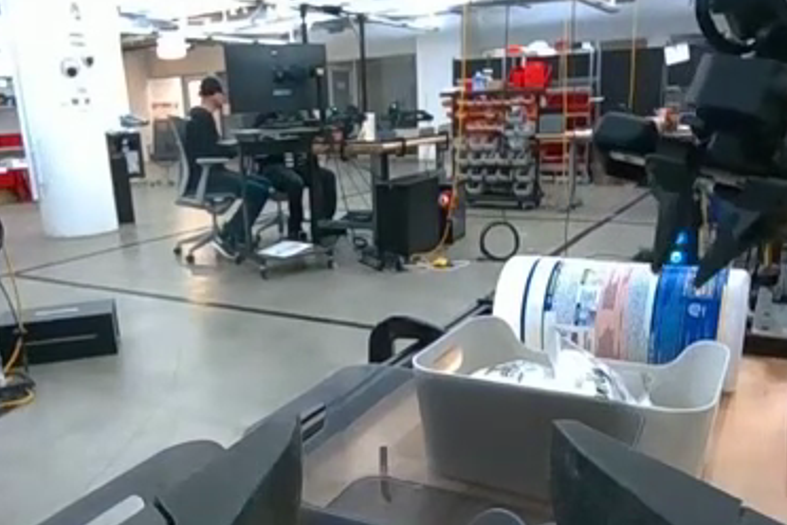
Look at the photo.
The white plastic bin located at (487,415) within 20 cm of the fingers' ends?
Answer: No.
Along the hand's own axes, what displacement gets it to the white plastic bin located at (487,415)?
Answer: 5.6 cm to the right, then 11.6 cm down, then 23.6 cm forward.
